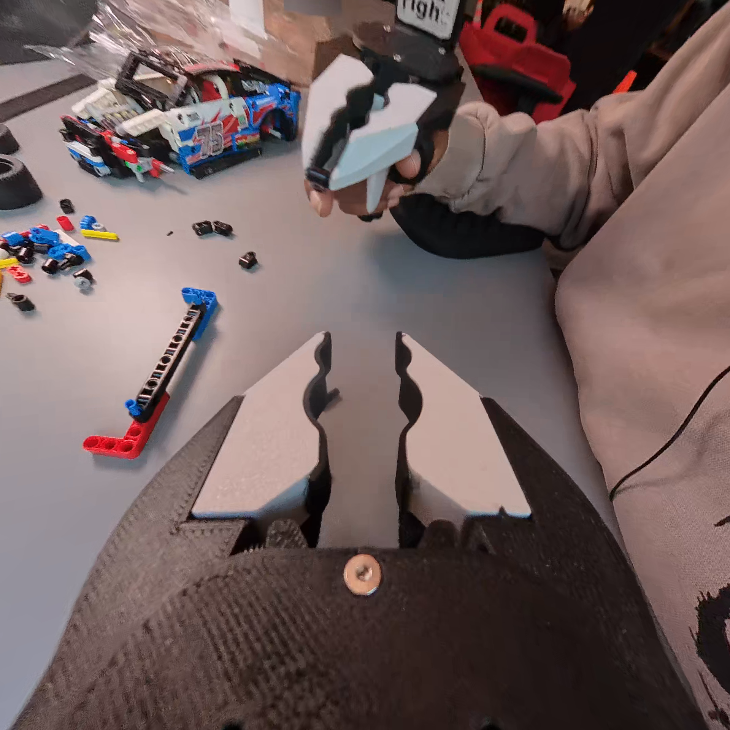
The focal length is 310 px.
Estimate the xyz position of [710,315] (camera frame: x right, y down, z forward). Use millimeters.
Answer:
(190, -28, 169)

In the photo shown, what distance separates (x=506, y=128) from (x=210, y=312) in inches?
11.54

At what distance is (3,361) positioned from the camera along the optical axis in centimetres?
17.2

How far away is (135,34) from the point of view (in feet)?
1.276

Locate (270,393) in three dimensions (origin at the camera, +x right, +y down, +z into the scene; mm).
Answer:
(-30, 9, 96)

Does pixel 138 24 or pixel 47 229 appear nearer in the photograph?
pixel 47 229

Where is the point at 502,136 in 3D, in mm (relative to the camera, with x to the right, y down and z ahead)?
(120, -200, 268)

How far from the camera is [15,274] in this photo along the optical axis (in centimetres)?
20.1

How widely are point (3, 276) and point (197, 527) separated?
0.873ft

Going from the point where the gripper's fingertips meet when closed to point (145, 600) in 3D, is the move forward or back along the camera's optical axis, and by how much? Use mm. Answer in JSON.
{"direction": "back", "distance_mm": 103}

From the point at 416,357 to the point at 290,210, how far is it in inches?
10.56

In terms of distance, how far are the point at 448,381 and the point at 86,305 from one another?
0.786 ft

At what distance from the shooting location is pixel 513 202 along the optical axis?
31.2cm

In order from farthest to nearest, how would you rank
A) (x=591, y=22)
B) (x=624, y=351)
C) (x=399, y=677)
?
(x=591, y=22)
(x=624, y=351)
(x=399, y=677)

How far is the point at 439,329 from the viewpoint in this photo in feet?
0.832

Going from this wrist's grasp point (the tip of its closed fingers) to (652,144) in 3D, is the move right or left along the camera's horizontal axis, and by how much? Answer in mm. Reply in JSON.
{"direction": "right", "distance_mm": 238}

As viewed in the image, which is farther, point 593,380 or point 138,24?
point 138,24

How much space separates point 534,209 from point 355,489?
1.079 feet

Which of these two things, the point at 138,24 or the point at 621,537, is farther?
the point at 138,24

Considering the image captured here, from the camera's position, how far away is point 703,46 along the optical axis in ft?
0.746

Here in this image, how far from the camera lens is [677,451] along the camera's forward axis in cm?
16.2

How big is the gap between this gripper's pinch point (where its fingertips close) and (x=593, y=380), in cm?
17.5

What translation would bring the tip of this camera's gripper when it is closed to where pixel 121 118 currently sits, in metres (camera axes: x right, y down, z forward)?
(-0.228, -0.217, 0.135)

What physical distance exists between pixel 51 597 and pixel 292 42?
61.4cm

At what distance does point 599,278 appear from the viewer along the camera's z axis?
0.248m

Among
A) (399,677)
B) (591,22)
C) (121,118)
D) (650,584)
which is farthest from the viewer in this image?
(591,22)

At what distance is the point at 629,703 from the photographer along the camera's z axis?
0.038 meters
